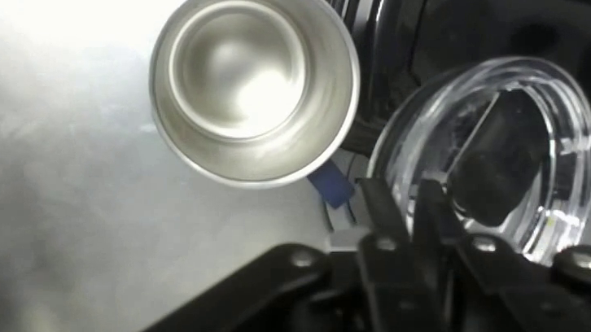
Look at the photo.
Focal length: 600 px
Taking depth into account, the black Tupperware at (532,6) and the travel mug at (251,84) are 15 centimeters apart.
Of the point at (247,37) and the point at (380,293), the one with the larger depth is the point at (247,37).
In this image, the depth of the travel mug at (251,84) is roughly 34 centimeters.
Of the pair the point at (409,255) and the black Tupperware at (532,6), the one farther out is the black Tupperware at (532,6).
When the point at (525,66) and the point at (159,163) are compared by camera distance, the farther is the point at (159,163).
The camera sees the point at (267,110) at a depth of 34 centimeters.
